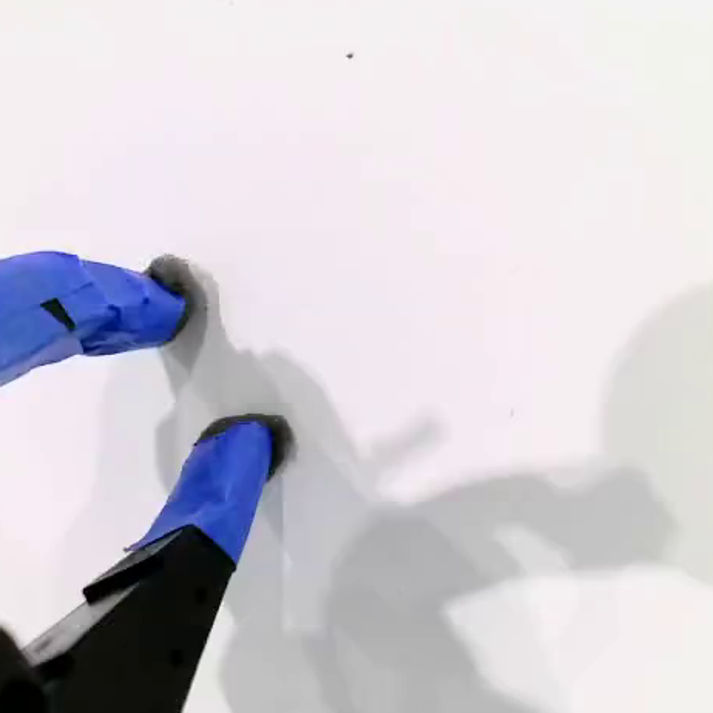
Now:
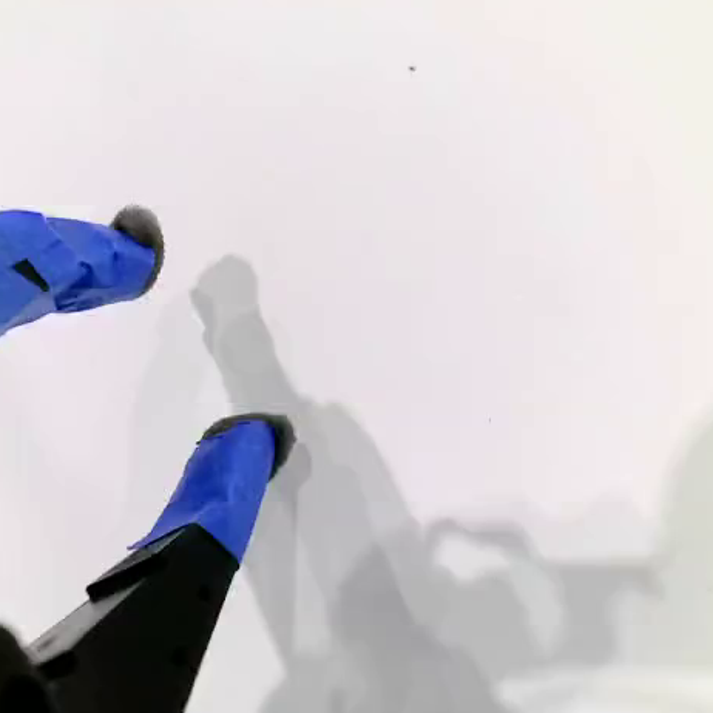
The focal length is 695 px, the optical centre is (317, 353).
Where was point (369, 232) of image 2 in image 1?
[339, 224]
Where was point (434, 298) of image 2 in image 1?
[424, 280]
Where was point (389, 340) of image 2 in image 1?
[384, 333]
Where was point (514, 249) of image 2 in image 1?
[501, 210]
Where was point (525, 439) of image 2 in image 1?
[553, 406]
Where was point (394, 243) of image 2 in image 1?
[368, 230]
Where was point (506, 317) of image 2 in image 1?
[507, 283]
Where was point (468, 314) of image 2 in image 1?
[464, 288]
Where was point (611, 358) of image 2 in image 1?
[629, 304]
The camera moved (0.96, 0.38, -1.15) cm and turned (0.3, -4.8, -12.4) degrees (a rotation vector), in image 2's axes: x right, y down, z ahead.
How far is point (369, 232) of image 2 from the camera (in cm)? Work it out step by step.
Match in image 1: (339, 224)
Lens distortion: small
With the camera's turn undone = (339, 224) rotated by (-0.3, 4.8, 12.4) degrees = (424, 241)
Shift in x = 424 - 369 = 55 px
Pixels from centre = 424 - 317 = 107 px
Depth = (focal length * move right - pixels from centre * move ahead) / shift = (695 * 0.96 - 107 * (-1.15)) / 55 = (667.2 - (-123.05)) / 55 = 790.25 / 55 = 14.4 cm
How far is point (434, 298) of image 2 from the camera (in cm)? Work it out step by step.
Match in image 1: (424, 280)
Lens distortion: small
With the camera's turn undone = (424, 280) rotated by (-0.3, 4.8, 12.4) degrees = (497, 314)
Shift in x = 497 - 434 = 63 px
Pixels from centre = 497 - 317 = 180 px
Depth = (focal length * move right - pixels from centre * move ahead) / shift = (695 * 0.96 - 180 * (-1.15)) / 63 = (667.2 - (-207)) / 63 = 874.2 / 63 = 13.9 cm
